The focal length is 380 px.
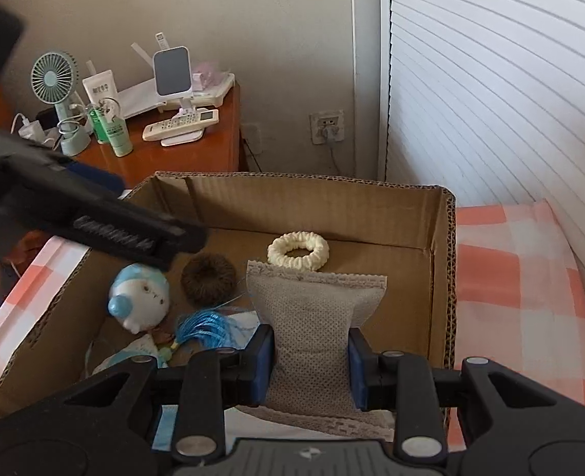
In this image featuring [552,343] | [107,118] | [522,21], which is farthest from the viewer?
[107,118]

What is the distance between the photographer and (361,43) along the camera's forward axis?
78.8 cm

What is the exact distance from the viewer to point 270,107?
900 mm

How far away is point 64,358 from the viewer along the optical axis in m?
0.235

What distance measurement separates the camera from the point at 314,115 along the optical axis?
930 millimetres

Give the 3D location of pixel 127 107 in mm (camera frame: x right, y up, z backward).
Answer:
(-341, 269, -705)

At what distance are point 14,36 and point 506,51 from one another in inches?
17.86

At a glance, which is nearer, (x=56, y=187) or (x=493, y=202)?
(x=56, y=187)

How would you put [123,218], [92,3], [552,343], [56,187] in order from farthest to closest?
[92,3], [552,343], [123,218], [56,187]

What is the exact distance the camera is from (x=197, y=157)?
0.588 m

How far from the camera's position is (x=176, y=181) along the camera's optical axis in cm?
32.2

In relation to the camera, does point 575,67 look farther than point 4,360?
No

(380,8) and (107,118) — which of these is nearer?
(107,118)

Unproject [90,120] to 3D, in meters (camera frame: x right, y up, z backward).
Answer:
(-0.391, 0.227, -0.641)

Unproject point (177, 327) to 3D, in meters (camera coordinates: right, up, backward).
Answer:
(-0.083, -0.064, -0.263)

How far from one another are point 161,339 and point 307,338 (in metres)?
0.169

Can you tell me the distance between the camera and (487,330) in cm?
25.1

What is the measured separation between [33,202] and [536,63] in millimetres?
428

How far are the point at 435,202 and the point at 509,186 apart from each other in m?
0.219

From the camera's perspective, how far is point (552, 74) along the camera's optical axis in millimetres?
286

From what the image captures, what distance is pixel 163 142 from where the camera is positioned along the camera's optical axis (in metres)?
0.622

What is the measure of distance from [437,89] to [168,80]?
0.453m
